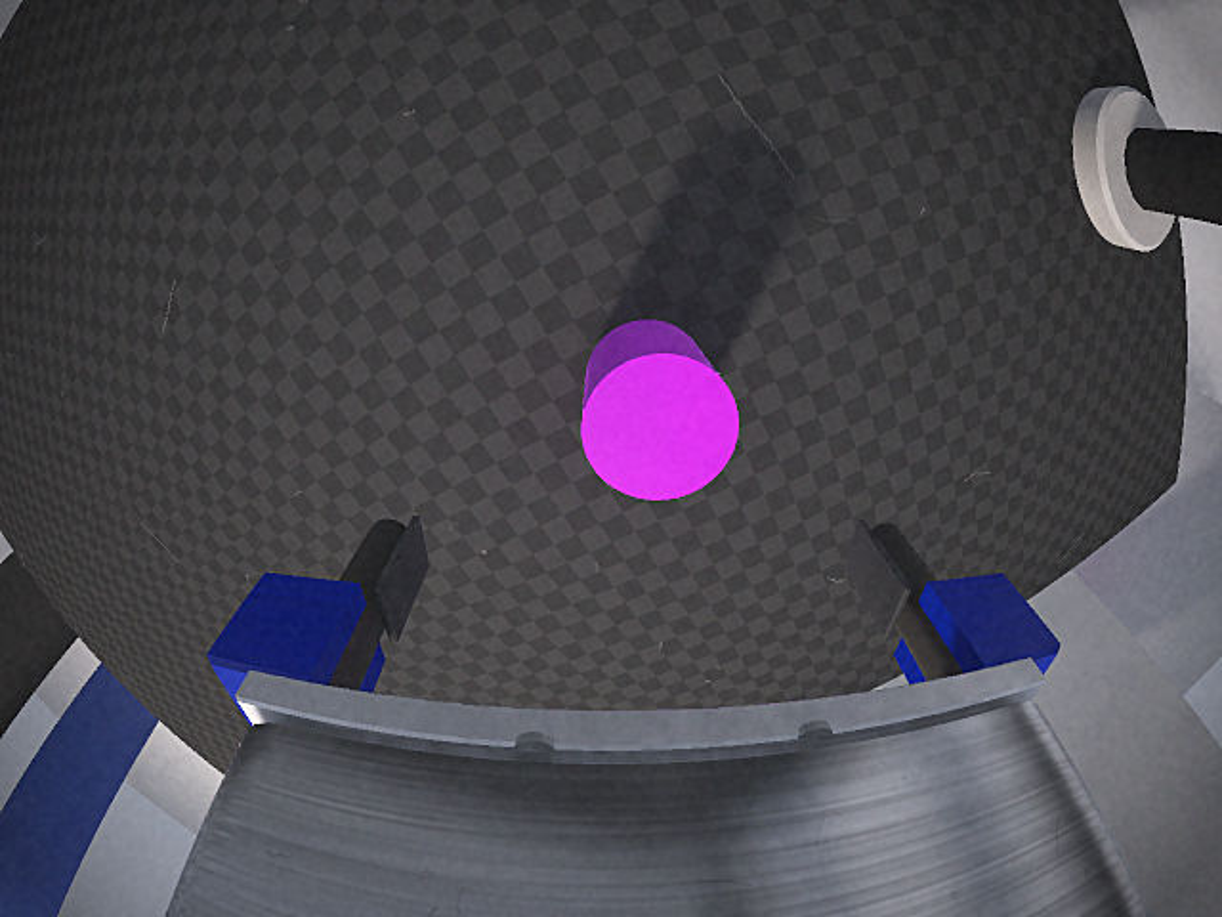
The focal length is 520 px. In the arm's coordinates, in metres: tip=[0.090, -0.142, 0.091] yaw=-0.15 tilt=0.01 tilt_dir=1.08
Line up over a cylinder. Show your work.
Cylinder: pixel (655, 413)
Going straight down, the gripper lands at: (630, 436)
Error right in the image ≈ 0.007 m
Error up in the image ≈ 0.007 m
Image right, in the arm's axes = (cos(yaw), sin(yaw)) = (cos(-0.15), sin(-0.15)) = (0.989, -0.149)
Image up, in the arm's axes = (-sin(yaw), cos(yaw)) = (0.149, 0.989)
Move = error right × image right + error up × image up = 0.007 × (0.989, -0.149) + 0.007 × (0.149, 0.989) = (0.008, 0.006) m
Goal = tip + move = (0.090, -0.142) + (0.008, 0.006) = (0.098, -0.136) m
Distance to move = √(0.008² + 0.006²) = 0.010 m
Lined up already (within 0.02 m)? 0.010 < 0.02, so yes
